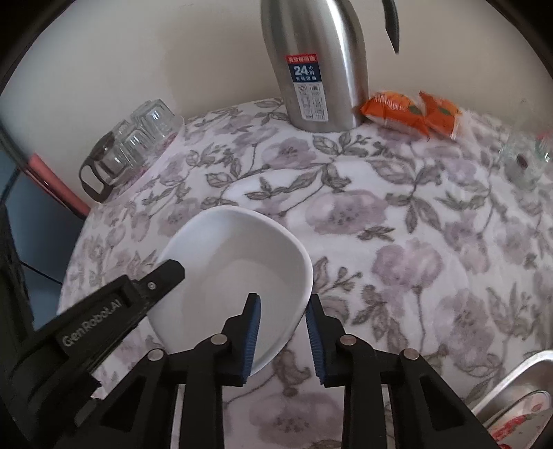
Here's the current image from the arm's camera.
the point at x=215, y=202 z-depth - 24.3 centimeters
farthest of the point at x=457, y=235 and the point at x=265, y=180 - the point at x=265, y=180
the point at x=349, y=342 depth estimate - 7.2 centimeters
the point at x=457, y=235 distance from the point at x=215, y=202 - 26.8 centimeters
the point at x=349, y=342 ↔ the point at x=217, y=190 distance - 23.5 centimeters
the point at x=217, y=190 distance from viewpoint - 25.4 centimeters
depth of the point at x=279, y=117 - 30.0 centimeters
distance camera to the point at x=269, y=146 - 27.0 centimeters
